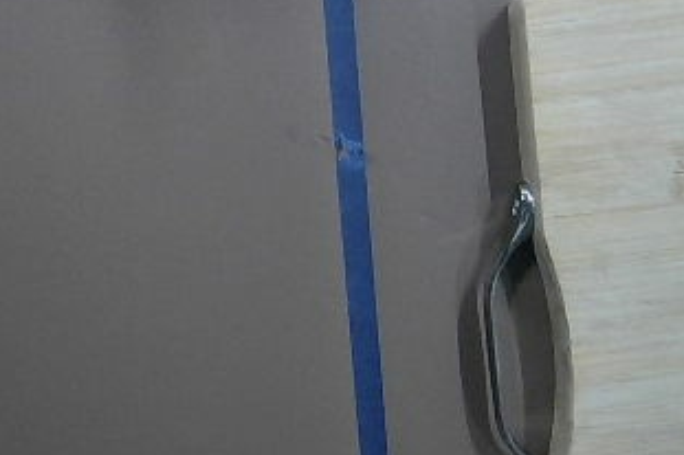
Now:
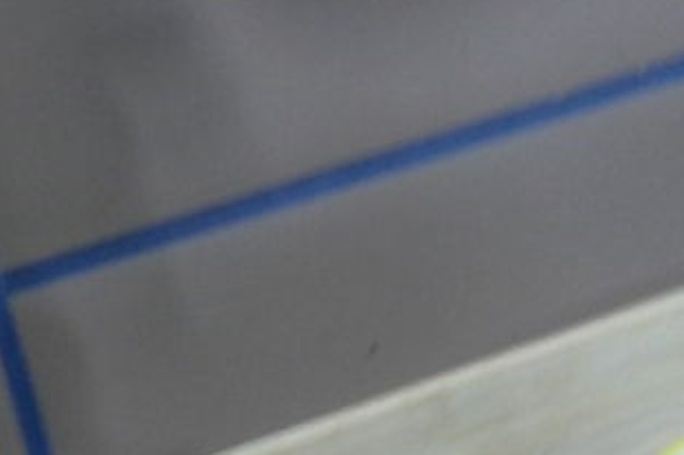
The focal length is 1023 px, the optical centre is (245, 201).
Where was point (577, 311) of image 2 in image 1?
out of view
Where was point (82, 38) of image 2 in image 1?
out of view
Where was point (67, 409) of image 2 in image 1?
out of view
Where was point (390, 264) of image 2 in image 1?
out of view
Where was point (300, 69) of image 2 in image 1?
out of view
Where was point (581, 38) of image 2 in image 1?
out of view
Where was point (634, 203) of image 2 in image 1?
out of view
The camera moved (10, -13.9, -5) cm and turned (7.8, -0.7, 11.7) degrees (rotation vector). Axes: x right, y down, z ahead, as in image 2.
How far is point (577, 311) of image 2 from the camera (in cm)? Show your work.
In image 1: out of view, so can't triangulate
Estimated depth ≈ 39.4 cm
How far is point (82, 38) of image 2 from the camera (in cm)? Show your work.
In image 1: out of view, so can't triangulate
Estimated depth ≈ 40.1 cm
